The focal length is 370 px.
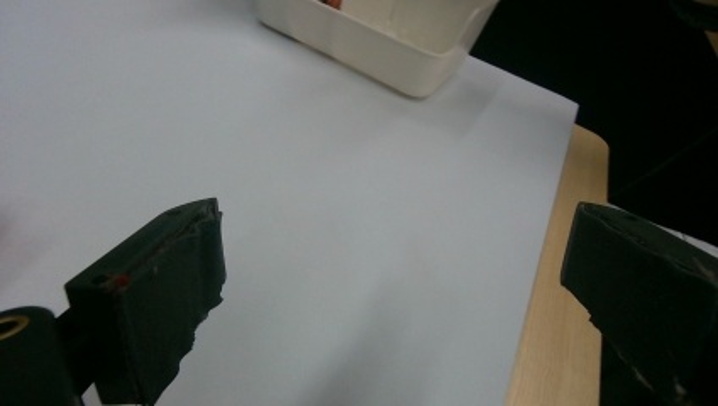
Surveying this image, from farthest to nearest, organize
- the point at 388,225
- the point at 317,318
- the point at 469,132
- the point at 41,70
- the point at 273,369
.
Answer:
the point at 469,132 > the point at 41,70 > the point at 388,225 > the point at 317,318 > the point at 273,369

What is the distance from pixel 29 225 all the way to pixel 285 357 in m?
0.141

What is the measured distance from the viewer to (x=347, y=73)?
0.372 metres

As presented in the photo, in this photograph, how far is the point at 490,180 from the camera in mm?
302

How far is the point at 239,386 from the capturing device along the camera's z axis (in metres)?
0.152

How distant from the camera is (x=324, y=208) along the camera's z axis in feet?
0.767

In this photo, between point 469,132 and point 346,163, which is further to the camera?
point 469,132

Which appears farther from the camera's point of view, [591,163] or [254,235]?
[591,163]

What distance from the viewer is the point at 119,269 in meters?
0.061

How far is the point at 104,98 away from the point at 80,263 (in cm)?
14.0

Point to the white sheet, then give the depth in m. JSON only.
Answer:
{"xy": [339, 210], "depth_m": 0.236}

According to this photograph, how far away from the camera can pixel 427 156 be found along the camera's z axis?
30.3cm

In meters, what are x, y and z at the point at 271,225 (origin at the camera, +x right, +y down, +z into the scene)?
(-0.051, 0.013, 0.215)

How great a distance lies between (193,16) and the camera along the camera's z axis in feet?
1.240

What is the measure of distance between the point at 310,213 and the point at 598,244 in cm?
17.1

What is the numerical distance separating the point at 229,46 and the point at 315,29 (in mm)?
85

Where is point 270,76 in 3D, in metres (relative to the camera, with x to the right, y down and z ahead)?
(-0.080, -0.114, 0.331)

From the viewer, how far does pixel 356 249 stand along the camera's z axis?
0.218 m
